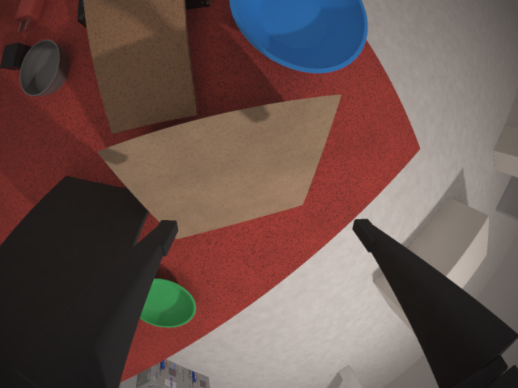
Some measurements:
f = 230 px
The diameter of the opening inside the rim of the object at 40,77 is 58 millimetres.
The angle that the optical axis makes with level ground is 68°.
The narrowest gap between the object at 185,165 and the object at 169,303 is 50 millimetres.
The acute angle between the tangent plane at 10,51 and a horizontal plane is 0°.
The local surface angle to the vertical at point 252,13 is 47°.
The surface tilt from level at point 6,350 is 78°.
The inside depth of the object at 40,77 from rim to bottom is 25 millimetres.
